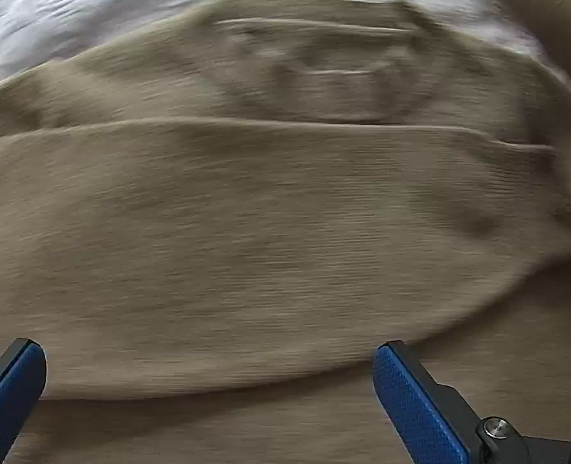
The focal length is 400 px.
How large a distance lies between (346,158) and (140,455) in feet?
0.578

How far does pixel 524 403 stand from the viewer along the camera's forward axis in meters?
0.185

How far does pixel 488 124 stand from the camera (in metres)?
0.224

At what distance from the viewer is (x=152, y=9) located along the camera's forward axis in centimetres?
20.8

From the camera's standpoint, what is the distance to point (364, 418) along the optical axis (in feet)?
0.567

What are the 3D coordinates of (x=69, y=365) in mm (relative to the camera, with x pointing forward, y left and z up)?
(152, 94, -61)

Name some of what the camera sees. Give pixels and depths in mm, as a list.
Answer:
- tan knit sweater [269, 252]: 184 mm

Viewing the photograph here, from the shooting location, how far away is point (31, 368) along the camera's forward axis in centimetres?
8.7

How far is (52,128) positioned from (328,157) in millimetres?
149

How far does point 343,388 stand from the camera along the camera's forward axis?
0.175 metres

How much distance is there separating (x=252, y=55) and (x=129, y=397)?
183 millimetres

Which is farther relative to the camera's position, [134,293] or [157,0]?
[157,0]

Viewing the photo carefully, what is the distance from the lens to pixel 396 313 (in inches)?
7.37

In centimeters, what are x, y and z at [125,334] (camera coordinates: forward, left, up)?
(16.1, 6.9, -4.6)

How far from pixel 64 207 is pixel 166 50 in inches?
3.99

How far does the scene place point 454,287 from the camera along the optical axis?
0.196m

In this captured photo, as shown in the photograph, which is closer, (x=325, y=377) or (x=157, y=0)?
(x=325, y=377)
